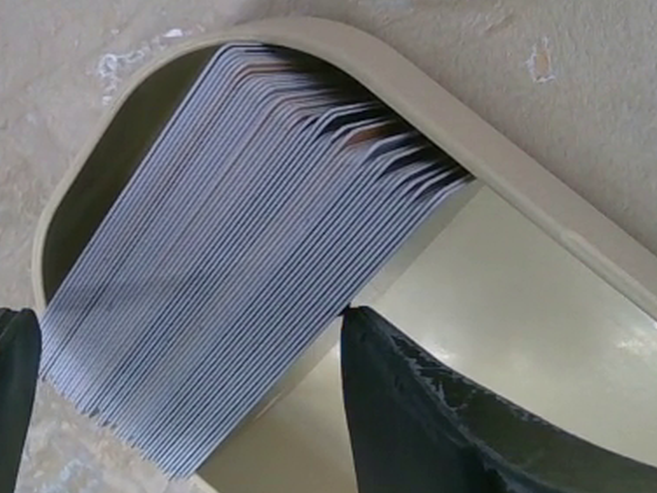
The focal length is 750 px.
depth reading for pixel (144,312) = 15 cm.
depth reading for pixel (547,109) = 17 cm.
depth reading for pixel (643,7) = 16 cm.
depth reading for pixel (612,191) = 18 cm.
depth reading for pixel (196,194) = 14 cm.
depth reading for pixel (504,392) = 20 cm.
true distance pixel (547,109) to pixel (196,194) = 8 cm.
